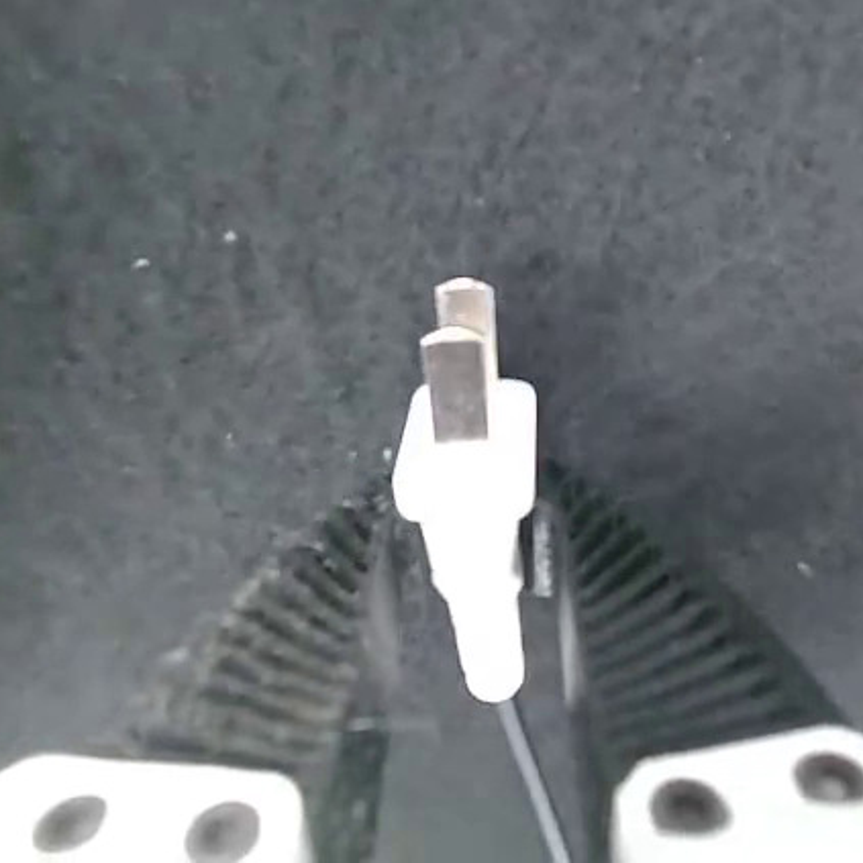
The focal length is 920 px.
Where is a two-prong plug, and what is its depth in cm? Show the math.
Position in the image: (468, 480)
Opposite edges: (394, 491), (535, 491)
Apparent span = 535 − 394 = 141 px
True span ≈ 1.6 cm
Distance from the camera = focal length × true span / apparent span = 920 × 1.6 / 141 = 10.4 cm
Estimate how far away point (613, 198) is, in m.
0.11
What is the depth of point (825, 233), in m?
0.11
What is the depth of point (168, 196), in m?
0.11
